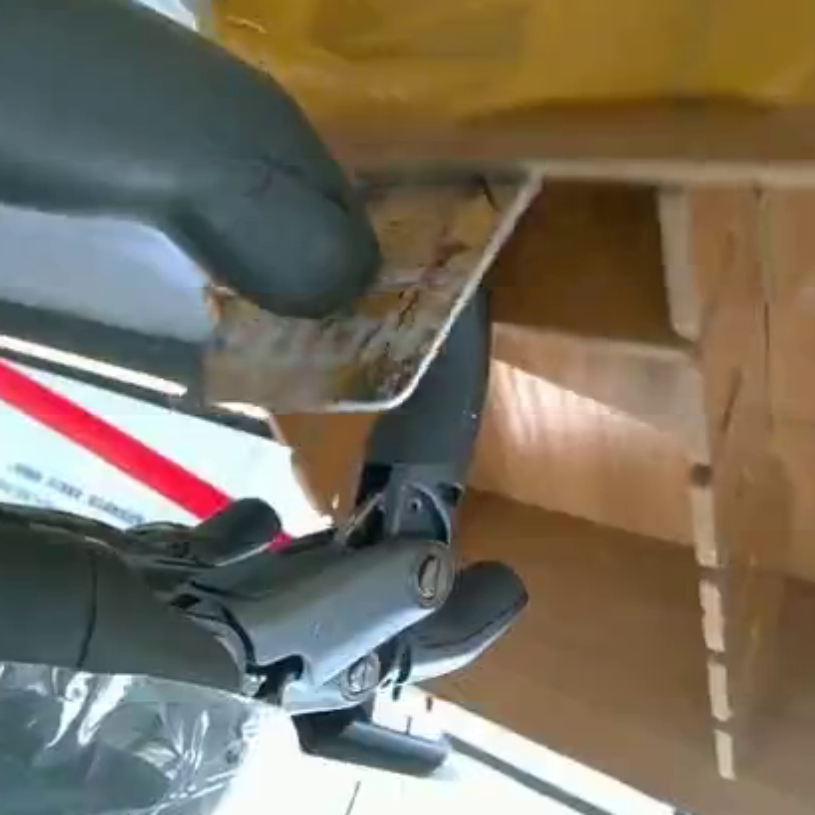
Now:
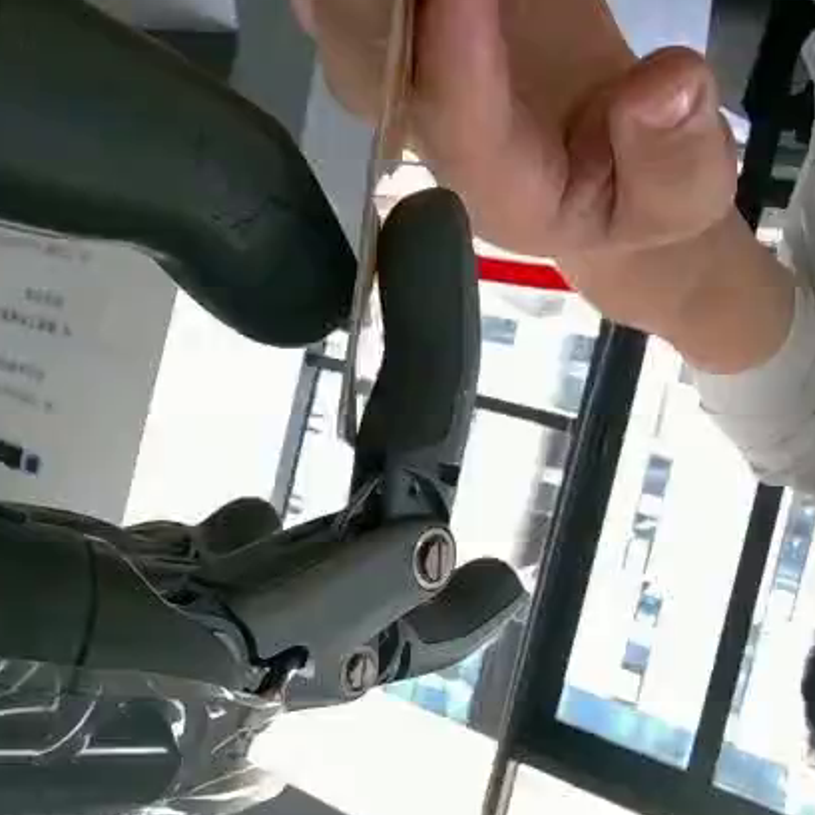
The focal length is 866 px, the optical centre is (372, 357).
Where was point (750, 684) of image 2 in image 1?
out of view
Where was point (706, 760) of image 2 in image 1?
out of view
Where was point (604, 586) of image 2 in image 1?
out of view
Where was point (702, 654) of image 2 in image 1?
out of view
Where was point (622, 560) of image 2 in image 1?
out of view
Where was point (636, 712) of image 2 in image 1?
out of view
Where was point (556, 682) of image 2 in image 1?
out of view
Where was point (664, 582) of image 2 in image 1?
out of view
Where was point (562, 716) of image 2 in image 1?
out of view
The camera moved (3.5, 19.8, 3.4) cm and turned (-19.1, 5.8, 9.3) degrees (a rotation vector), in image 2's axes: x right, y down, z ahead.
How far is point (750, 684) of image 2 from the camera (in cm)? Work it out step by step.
In image 1: out of view, so can't triangulate
Depth ≈ 250.9 cm
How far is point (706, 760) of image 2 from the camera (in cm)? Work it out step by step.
In image 1: out of view, so can't triangulate
Depth ≈ 249.5 cm
